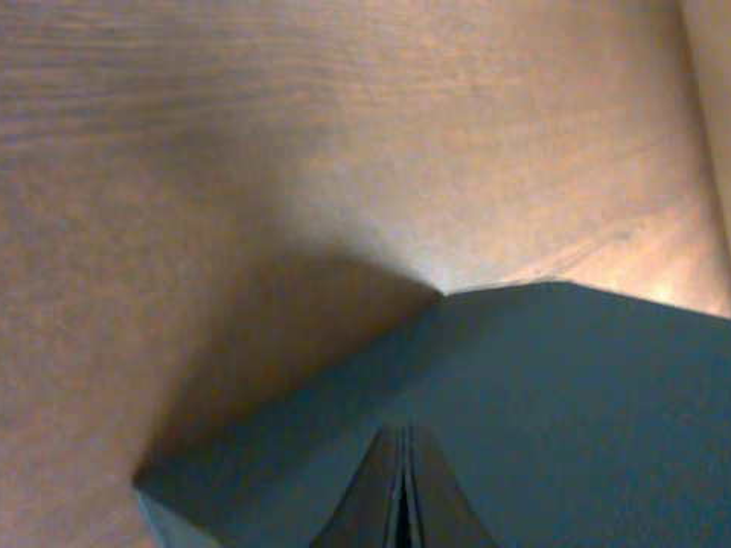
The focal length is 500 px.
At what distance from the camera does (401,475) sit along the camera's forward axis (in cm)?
7.4

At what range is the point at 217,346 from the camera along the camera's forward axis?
0.723 ft

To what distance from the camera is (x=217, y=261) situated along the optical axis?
0.224 metres

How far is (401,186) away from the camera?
0.984 ft

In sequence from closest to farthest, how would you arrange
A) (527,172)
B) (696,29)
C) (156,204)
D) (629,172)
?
1. (156,204)
2. (527,172)
3. (629,172)
4. (696,29)

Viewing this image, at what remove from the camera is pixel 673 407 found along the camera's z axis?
6.26 inches

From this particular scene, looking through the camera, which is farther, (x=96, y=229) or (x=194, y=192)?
(x=194, y=192)

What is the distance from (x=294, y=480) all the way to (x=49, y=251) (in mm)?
119

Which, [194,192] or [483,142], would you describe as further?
[483,142]

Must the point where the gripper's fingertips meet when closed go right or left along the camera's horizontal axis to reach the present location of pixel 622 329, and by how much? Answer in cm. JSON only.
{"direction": "right", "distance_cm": 11.1}

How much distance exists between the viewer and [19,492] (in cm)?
17.4

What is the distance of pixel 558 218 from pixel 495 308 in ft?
0.605

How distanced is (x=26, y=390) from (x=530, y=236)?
1.090 ft

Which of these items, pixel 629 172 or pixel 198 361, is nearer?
pixel 198 361

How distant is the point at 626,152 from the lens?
20.92 inches

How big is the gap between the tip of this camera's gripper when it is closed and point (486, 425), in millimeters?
86

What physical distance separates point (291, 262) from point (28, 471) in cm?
12.8

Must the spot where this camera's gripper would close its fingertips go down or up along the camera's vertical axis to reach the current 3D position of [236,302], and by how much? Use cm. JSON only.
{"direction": "up", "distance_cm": 2.1}

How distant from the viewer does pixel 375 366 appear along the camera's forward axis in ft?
0.790

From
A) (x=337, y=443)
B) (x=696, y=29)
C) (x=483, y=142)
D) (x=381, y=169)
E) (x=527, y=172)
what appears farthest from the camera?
(x=696, y=29)

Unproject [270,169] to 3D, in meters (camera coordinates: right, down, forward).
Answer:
(-0.046, -0.051, 0.245)

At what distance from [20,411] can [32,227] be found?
0.208 ft

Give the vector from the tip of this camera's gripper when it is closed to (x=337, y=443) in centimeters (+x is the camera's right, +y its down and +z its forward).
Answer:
(-1.7, 2.7, 8.3)

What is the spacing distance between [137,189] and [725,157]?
35.73 inches

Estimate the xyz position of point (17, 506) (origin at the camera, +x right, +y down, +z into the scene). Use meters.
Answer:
(-0.115, 0.077, 0.173)

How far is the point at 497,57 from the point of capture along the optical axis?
1.250 feet

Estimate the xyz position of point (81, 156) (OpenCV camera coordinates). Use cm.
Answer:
(-10.6, -4.4, 19.5)
